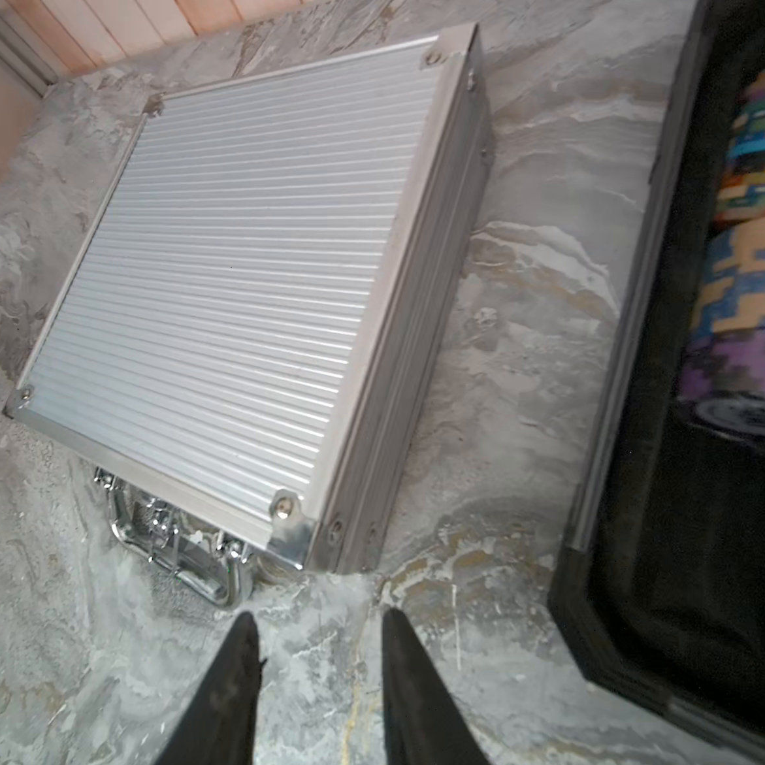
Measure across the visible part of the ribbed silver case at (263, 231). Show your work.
Physical size ~ 20.5 cm
Opposite edges: (184, 510), (312, 64)
Size in the image = sqrt((312 - 184)**2 + (510 - 64)**2) = 464 px
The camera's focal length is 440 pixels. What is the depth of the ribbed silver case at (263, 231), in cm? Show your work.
Depth = focal length * physical size / size in the image = 440 * 20.5 / 464 = 19.4 cm
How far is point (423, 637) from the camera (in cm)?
17.2
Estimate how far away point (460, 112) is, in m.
0.184
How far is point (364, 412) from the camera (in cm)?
15.1
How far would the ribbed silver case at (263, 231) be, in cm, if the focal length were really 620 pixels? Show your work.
Depth = focal length * physical size / size in the image = 620 * 20.5 / 464 = 27.4 cm
